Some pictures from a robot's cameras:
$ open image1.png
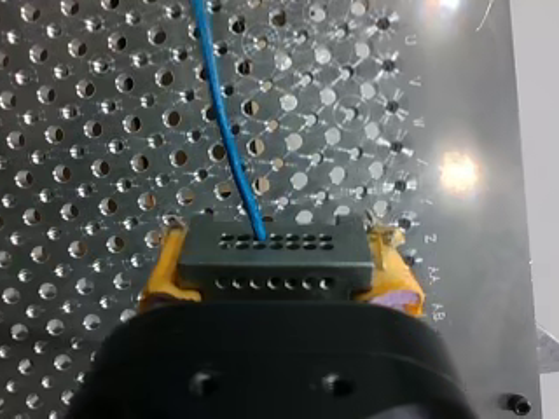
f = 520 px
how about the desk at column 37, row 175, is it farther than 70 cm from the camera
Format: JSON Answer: {"estimate": false}
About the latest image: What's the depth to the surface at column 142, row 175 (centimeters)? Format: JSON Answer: {"estimate_cm": 26.9}
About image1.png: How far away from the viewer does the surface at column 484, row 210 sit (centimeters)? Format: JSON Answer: {"estimate_cm": 27.1}
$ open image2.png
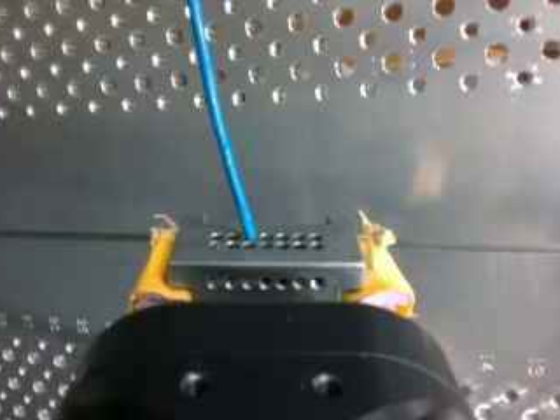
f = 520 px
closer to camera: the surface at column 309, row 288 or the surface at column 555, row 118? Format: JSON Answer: {"estimate": "surface at column 309, row 288"}
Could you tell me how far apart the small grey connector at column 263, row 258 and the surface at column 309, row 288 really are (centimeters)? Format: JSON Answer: {"estimate_cm": 1.2}
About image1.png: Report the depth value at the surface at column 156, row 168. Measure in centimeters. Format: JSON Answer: {"estimate_cm": 26.9}
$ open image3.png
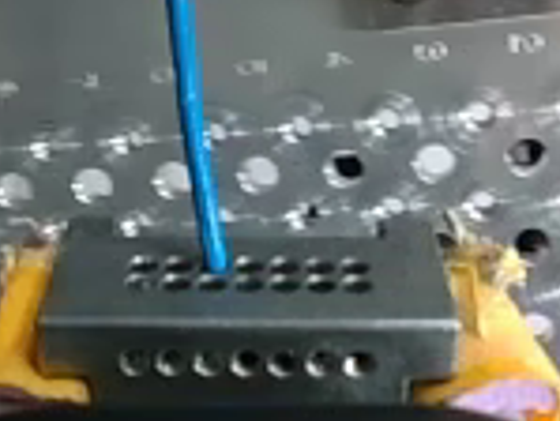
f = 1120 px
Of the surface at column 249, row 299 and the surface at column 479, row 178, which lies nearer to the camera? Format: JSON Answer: {"estimate": "surface at column 249, row 299"}
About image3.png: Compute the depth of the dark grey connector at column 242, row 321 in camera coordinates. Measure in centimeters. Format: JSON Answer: {"estimate_cm": 11.5}
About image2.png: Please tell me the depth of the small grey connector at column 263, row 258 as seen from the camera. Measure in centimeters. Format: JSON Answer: {"estimate_cm": 11.5}
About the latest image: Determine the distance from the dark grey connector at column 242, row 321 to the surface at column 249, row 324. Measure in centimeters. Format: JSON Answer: {"estimate_cm": 0.1}
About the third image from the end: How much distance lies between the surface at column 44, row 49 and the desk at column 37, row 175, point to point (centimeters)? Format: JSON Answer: {"estimate_cm": 6.3}
